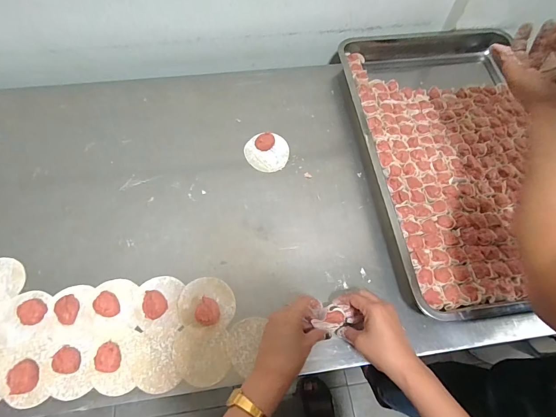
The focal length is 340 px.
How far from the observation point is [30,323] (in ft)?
1.564

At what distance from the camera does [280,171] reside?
2.042 ft

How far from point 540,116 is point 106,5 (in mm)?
763

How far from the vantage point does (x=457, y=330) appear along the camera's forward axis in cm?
50.3

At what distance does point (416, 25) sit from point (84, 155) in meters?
0.747

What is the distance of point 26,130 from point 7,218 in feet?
0.607

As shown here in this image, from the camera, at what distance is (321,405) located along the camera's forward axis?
1103 mm

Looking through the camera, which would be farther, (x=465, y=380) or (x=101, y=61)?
(x=101, y=61)

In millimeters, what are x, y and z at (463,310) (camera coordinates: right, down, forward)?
(258, 143, 471)

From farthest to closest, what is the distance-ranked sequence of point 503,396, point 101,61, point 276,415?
point 276,415 → point 101,61 → point 503,396

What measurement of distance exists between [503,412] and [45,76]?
1009 mm

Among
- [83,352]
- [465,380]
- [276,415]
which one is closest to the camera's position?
[83,352]

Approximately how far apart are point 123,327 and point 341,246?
13.98 inches

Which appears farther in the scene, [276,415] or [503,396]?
[276,415]

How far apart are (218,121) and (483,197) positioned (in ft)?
1.650

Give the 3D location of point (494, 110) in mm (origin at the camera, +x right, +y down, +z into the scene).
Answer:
(432, -196, 674)

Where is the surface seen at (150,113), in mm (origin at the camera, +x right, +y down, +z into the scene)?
(-260, -192, 683)

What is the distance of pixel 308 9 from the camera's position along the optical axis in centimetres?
70.1

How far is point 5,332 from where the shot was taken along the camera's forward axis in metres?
0.479

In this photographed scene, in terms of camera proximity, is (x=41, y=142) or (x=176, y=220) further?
(x=41, y=142)

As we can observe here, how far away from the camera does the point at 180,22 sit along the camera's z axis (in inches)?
27.22

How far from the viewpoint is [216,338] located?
1.603ft

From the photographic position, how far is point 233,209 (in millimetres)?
582
